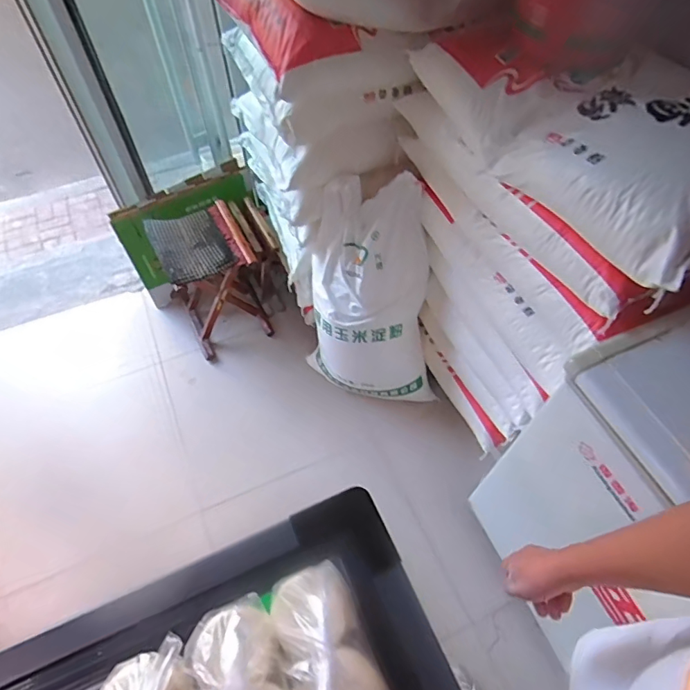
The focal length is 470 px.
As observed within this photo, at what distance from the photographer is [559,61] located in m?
0.99

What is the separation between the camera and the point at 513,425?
1293 mm

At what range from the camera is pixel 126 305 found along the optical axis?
200.2cm

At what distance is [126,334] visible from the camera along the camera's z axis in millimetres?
1904

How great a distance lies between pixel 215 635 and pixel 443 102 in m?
1.11

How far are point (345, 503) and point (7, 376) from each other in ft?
5.76

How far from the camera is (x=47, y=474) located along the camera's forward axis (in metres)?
1.59

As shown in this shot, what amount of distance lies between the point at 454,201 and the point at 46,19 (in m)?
1.23

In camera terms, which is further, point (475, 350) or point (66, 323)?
point (66, 323)

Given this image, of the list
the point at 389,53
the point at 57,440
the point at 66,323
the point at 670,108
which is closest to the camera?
the point at 670,108

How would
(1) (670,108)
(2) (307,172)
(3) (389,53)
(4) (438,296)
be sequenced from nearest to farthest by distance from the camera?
(1) (670,108) → (3) (389,53) → (2) (307,172) → (4) (438,296)

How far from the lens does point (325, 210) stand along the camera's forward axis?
142.0 centimetres

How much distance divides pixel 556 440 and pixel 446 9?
1.01 m

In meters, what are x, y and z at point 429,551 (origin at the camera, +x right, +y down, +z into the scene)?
(0.260, 0.631, 1.450)

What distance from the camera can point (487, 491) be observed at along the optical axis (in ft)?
3.95

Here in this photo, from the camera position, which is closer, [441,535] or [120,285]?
[441,535]

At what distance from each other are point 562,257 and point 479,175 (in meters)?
0.29

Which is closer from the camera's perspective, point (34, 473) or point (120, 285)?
point (34, 473)

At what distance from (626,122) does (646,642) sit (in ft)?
2.67

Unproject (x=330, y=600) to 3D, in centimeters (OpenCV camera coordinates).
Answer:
(-1.6, 29.5, 54.7)

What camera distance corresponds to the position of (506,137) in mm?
943

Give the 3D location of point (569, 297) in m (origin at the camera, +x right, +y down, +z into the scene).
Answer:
(0.453, -0.096, 0.958)

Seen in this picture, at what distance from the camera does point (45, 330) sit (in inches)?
76.73
